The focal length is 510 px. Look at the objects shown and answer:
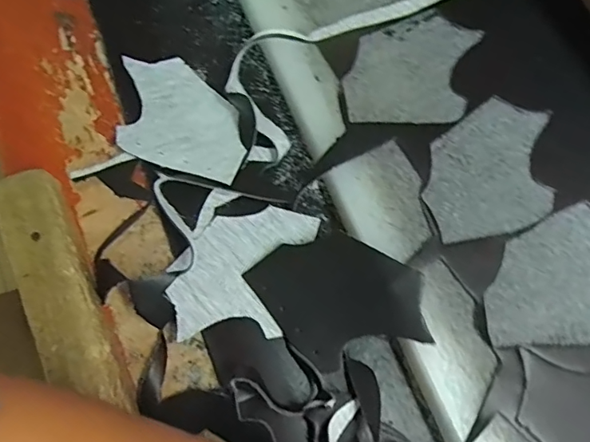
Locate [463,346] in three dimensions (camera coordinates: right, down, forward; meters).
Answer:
(0.121, 0.091, 0.370)

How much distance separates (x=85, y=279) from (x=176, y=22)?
0.258 metres

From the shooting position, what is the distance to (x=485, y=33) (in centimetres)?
45.4

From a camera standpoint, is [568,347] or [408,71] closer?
[568,347]

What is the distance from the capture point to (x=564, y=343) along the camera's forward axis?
14.83 inches

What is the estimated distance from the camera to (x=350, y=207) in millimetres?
401

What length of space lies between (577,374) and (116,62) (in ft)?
1.446

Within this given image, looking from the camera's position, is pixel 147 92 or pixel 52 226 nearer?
pixel 52 226

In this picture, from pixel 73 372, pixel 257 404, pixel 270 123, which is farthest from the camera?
pixel 270 123

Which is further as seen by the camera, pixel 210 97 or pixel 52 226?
pixel 210 97

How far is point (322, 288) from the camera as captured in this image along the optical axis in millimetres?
395

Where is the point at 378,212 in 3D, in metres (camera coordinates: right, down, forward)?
(0.065, -0.007, 0.400)

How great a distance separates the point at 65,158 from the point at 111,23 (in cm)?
15.6

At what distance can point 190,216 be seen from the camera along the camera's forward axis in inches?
16.11

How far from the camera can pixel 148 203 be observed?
1.339 feet

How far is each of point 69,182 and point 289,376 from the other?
22.8 centimetres

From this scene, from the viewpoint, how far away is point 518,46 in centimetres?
46.5

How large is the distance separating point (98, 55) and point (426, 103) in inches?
11.28

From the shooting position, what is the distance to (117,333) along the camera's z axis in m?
0.370

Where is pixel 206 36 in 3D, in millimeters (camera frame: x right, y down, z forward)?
(-84, -174, 482)

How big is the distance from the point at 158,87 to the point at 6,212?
0.166 meters

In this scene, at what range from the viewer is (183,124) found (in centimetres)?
43.6

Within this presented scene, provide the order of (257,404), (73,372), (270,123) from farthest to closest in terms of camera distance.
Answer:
(270,123), (257,404), (73,372)
